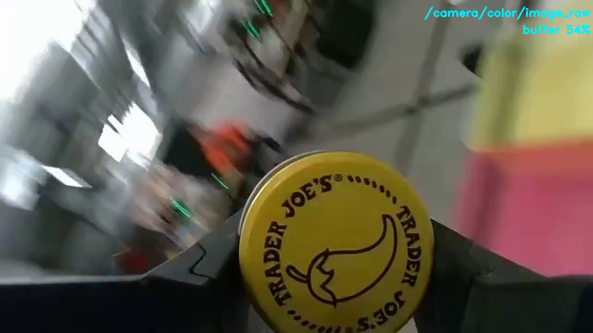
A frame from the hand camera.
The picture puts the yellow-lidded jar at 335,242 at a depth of 0.07 meters.
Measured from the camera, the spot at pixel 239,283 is 0.08 meters away.
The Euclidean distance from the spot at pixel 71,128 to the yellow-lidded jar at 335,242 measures 3.76 meters.
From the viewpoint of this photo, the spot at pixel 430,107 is 1.92 meters away.
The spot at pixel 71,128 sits 3.00 meters from the camera.
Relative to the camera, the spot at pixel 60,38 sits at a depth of 2.91 meters.
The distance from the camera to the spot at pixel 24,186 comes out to 2.91 meters.
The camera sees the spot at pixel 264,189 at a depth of 0.07 meters.
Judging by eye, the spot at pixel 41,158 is 2.95 meters from the camera.
